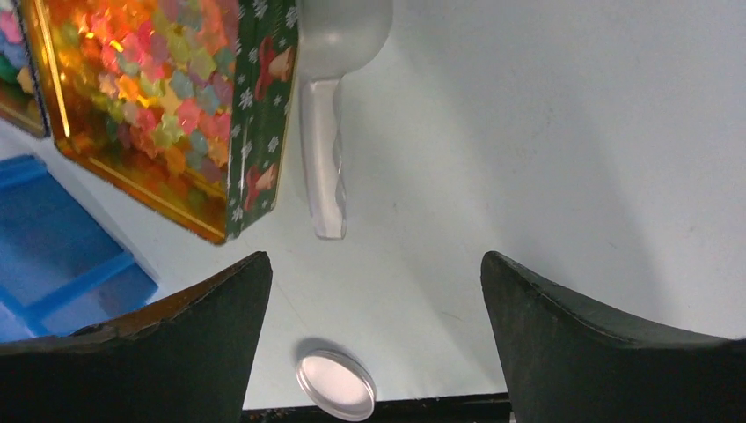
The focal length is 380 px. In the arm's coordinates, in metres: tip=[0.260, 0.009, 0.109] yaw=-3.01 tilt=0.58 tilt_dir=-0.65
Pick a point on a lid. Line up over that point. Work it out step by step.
Lid: pixel (335, 381)
Going straight down, the gripper lands at: (445, 171)
Gap right in the image ≈ -0.093 m
Gap up in the image ≈ -0.236 m
Image right, in the arm's axes = (cos(yaw), sin(yaw)) = (cos(-3.01), sin(-3.01)) = (-0.991, -0.131)
Image up, in the arm's axes = (-sin(yaw), cos(yaw)) = (0.131, -0.991)
Move = gap right × image right + gap up × image up = -0.093 × (-0.991, -0.131) + (-0.236) × (0.131, -0.991) = (0.061, 0.246) m
New position = tip + move = (0.260, 0.009) + (0.061, 0.246) = (0.321, 0.255) m
Length of the move = √(0.061² + 0.246²) = 0.253 m
Lined up already (within 0.02 m)? 0.253 ≥ 0.02, so no
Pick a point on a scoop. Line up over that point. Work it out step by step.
Scoop: pixel (346, 25)
Going straight down, the gripper lands at: (445, 171)
Gap right in the image ≈ -0.062 m
Gap up in the image ≈ 0.079 m
Image right, in the arm's axes = (cos(yaw), sin(yaw)) = (cos(-3.01), sin(-3.01)) = (-0.991, -0.131)
Image up, in the arm's axes = (-sin(yaw), cos(yaw)) = (0.131, -0.991)
Move = gap right × image right + gap up × image up = -0.062 × (-0.991, -0.131) + 0.079 × (0.131, -0.991) = (0.072, -0.070) m
New position = tip + move = (0.260, 0.009) + (0.072, -0.070) = (0.332, -0.061) m
Length of the move = √(0.072² + (-0.070)²) = 0.100 m
Lined up already (within 0.02 m)? 0.100 ≥ 0.02, so no
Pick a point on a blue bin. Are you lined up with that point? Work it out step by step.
Blue bin: pixel (76, 282)
Going straight down, the gripper lands at: (445, 171)
Gap right in the image ≈ -0.344 m
Gap up in the image ≈ -0.147 m
Image right, in the arm's axes = (cos(yaw), sin(yaw)) = (cos(-3.01), sin(-3.01)) = (-0.991, -0.131)
Image up, in the arm's axes = (-sin(yaw), cos(yaw)) = (0.131, -0.991)
Move = gap right × image right + gap up × image up = -0.344 × (-0.991, -0.131) + (-0.147) × (0.131, -0.991) = (0.322, 0.191) m
New position = tip + move = (0.260, 0.009) + (0.322, 0.191) = (0.582, 0.200) m
Length of the move = √(0.322² + 0.191²) = 0.374 m
Lined up (within 0.02 m)? 0.374 ≥ 0.02, so no
